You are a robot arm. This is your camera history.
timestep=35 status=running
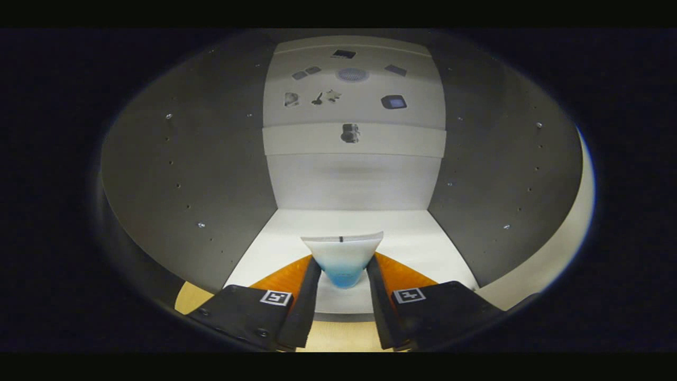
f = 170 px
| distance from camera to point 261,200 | 10.7 inches. |
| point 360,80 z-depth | 8.5 inches. |
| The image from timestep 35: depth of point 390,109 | 9.4 inches. |
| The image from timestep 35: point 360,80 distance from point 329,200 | 9.9 inches. |
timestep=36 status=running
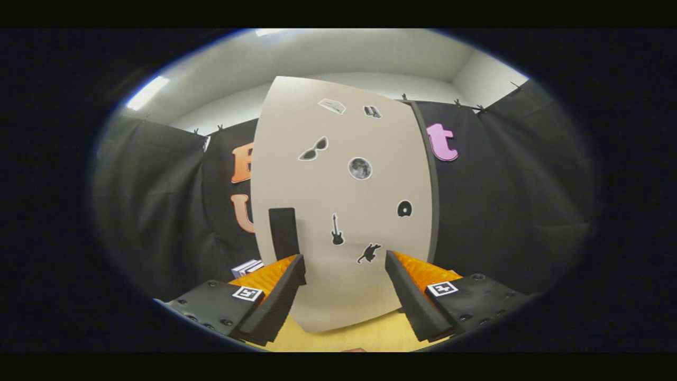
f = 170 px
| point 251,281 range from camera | 3.6 inches. |
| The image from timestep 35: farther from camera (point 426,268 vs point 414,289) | Point 426,268. |
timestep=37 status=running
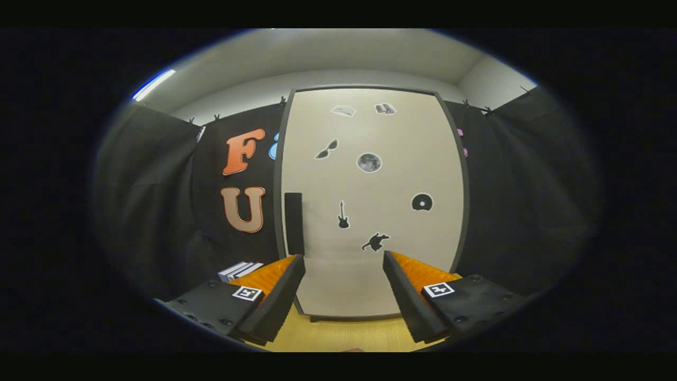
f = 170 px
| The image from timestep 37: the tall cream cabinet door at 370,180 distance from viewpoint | 11.8 inches. |
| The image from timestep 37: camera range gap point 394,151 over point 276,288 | 8.3 inches. |
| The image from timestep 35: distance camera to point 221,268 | 6.1 inches. |
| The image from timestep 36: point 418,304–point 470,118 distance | 49.0 inches. |
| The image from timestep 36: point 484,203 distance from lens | 30.5 inches. |
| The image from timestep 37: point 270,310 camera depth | 2.5 inches. |
